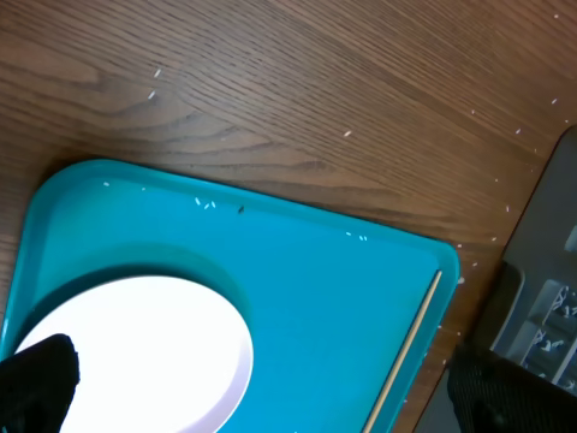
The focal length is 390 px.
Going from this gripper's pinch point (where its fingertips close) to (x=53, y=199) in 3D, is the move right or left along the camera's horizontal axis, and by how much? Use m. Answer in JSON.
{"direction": "left", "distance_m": 0.147}

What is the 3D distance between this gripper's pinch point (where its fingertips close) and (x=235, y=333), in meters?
0.244

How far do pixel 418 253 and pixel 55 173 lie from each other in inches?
13.33

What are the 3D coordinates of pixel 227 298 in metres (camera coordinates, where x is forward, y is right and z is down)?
(0.330, -0.052, 0.070)

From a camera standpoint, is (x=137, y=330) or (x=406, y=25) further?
(x=406, y=25)

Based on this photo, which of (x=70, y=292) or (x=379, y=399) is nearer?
(x=70, y=292)

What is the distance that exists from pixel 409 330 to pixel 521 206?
19.2 centimetres

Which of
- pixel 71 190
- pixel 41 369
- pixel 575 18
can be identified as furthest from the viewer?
pixel 575 18

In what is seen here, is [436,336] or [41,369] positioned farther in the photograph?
[436,336]

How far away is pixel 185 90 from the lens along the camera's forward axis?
0.873ft

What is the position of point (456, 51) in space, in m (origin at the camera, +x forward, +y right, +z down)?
(0.355, 0.149, -0.147)

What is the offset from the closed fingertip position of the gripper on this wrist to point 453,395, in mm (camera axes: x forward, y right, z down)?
(2, 47, 9)

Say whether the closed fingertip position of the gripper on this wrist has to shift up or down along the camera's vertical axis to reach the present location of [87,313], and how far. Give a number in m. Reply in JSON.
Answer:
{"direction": "down", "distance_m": 0.035}

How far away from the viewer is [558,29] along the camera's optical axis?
0.399 meters

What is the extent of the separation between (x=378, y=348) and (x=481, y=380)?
0.369 meters

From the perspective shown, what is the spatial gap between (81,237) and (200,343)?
0.129 m

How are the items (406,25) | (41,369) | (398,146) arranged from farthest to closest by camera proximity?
1. (398,146)
2. (406,25)
3. (41,369)

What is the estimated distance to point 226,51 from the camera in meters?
0.270

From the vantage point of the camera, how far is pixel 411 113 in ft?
1.166

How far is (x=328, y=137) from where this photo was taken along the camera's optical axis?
0.326m

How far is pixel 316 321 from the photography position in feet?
1.250

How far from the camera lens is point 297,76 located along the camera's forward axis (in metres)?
0.299

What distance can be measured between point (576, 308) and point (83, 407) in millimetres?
468

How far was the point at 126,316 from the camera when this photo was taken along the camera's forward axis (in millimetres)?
286

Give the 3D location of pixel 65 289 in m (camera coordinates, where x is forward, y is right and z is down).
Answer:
(0.266, -0.158, 0.052)

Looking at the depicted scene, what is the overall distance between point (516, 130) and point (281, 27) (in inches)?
11.08

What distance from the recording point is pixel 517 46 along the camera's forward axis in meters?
0.383
